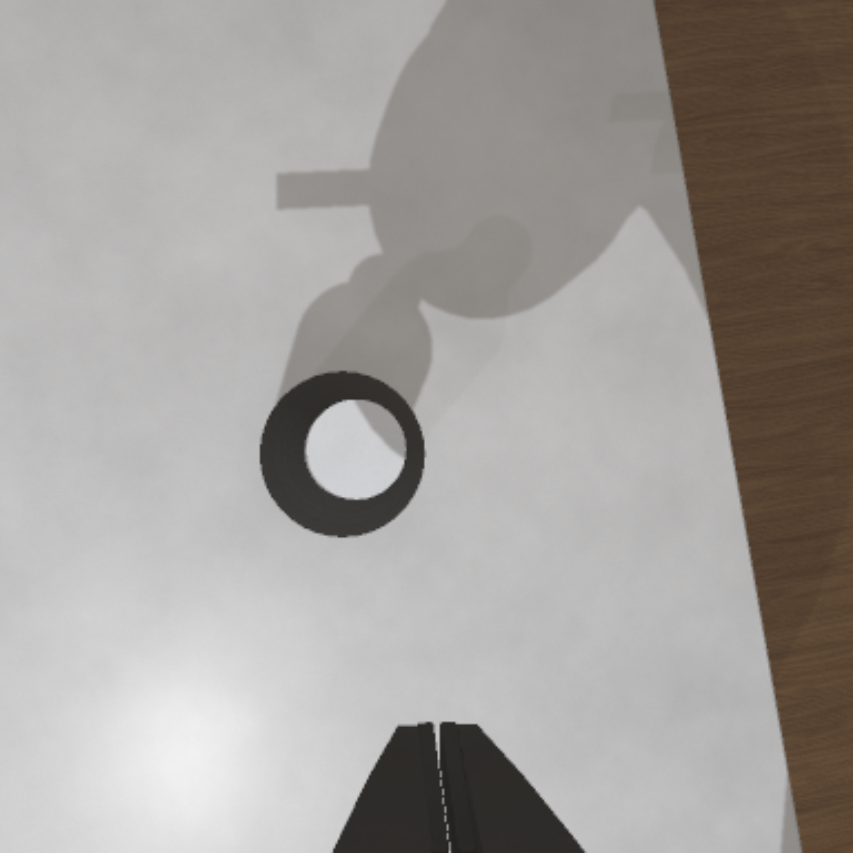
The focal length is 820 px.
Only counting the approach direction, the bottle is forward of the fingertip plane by 12.7 cm.
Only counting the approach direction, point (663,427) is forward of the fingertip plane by 28.3 cm.
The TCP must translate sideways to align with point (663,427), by 13.9 cm to the right.
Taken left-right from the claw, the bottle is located 1.7 cm to the left.
